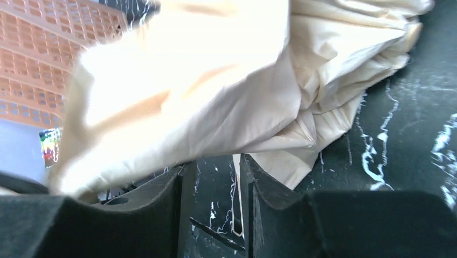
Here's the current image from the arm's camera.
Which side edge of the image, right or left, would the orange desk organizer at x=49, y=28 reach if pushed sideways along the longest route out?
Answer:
Right.
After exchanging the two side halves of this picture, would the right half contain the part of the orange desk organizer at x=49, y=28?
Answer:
Yes.
